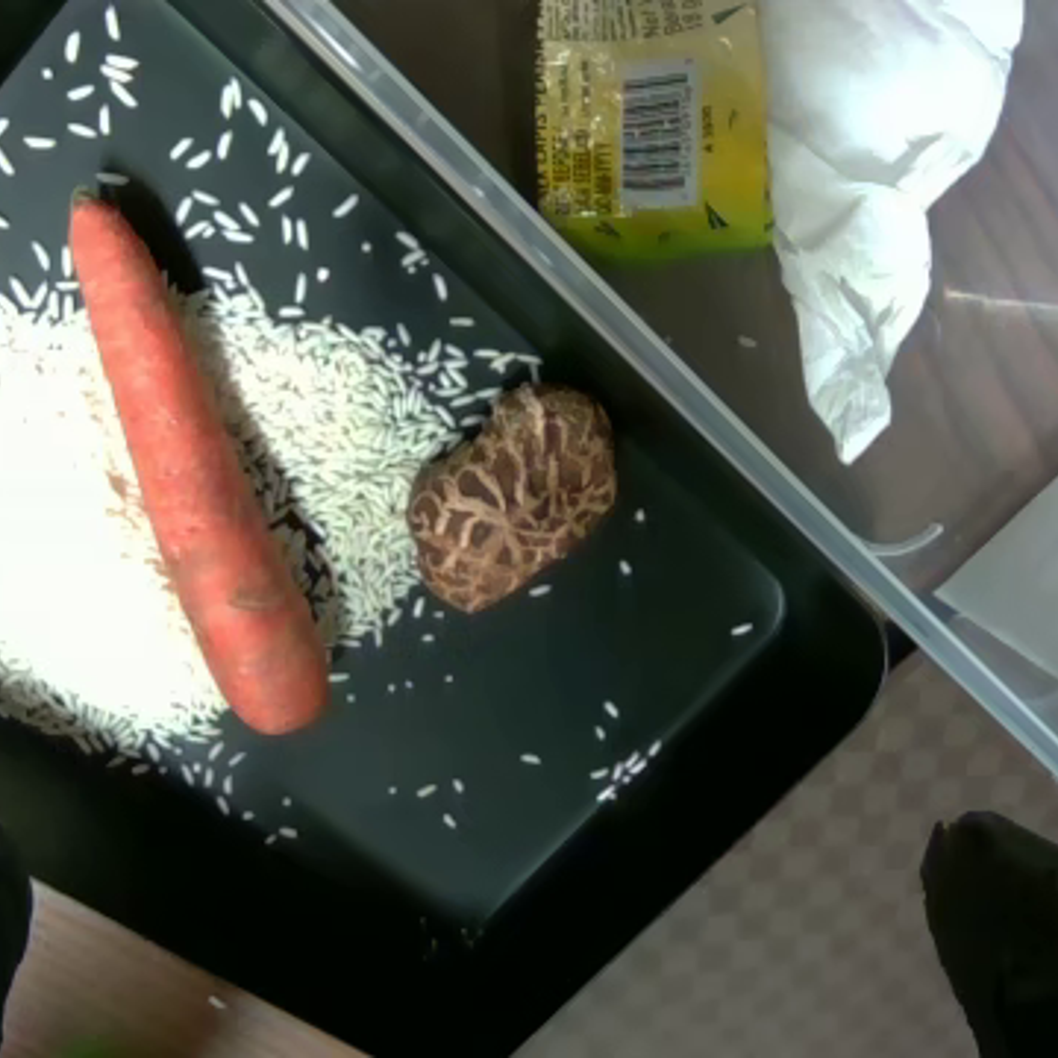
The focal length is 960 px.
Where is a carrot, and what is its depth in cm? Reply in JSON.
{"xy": [242, 601], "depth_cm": 22.9}
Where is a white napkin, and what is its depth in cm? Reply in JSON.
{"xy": [889, 69], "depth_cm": 21.7}
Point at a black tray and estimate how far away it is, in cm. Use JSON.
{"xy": [418, 930], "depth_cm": 30.9}
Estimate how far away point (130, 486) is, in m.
0.242
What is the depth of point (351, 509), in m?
0.255
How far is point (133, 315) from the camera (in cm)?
20.9
